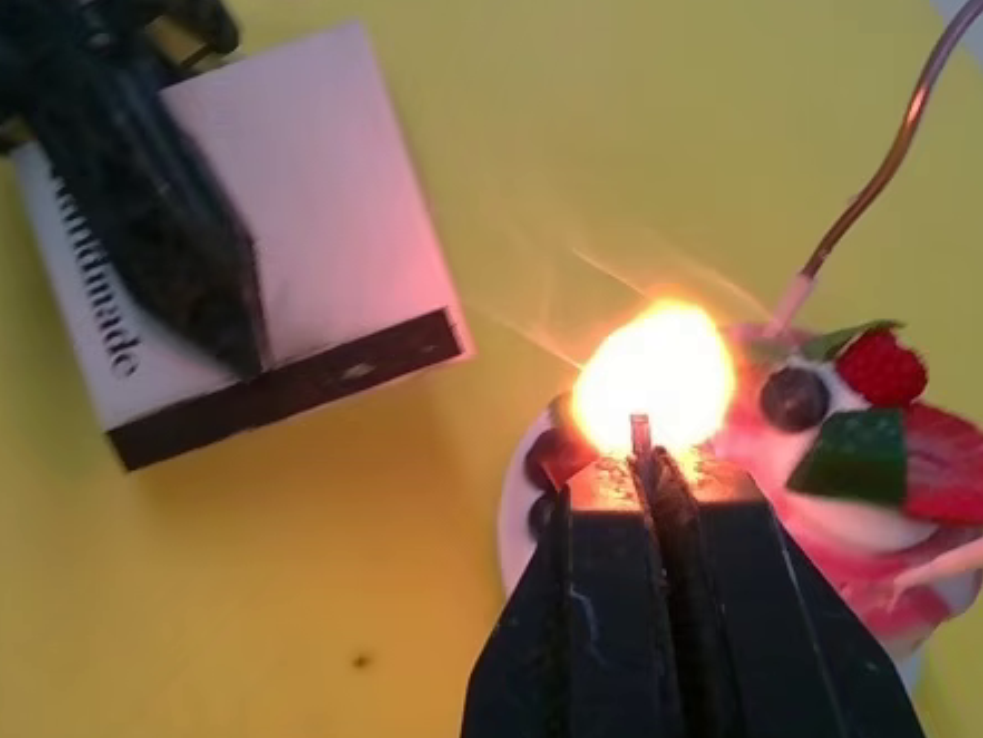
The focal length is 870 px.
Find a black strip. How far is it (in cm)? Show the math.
Pixel: (397, 351)
Edges: (116, 452), (452, 332)
Span in the image = √((452 − 116)² + (452 − 332)²) = 357 px
Real span ≈ 8.2 cm
Distance from the camera = focal length × real span / span in the image = 870 × 8.2 / 357 = 20.0 cm
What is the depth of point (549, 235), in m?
0.311
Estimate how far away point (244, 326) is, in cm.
18.1
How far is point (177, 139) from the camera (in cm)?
17.8
